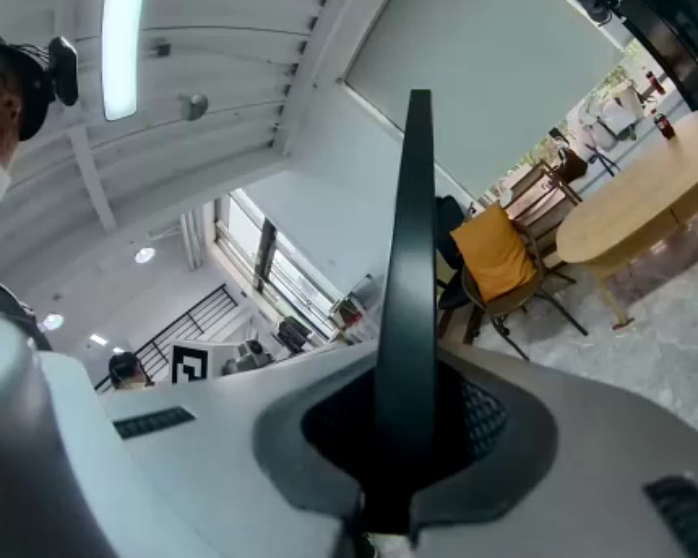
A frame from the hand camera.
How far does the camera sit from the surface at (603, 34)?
about 51.9 cm
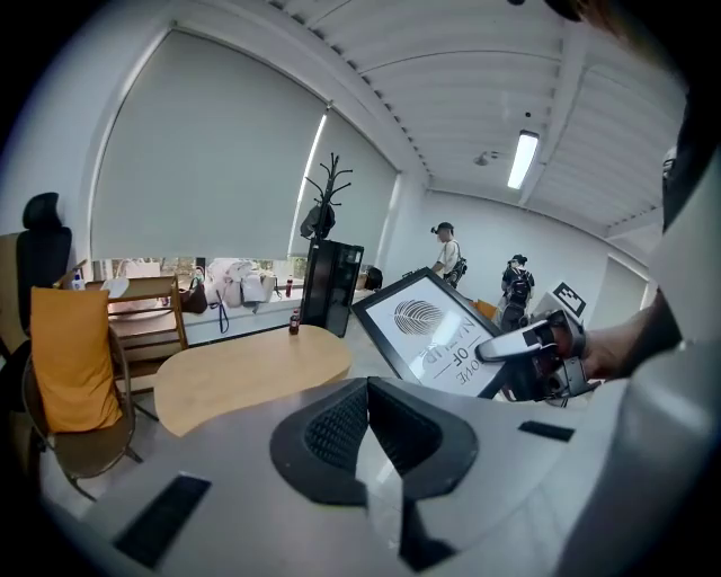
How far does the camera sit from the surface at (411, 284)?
about 24.8 cm
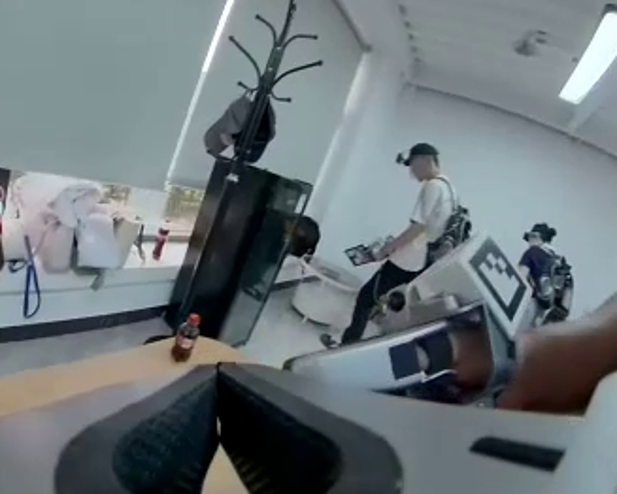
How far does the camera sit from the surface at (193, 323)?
about 74.8 cm
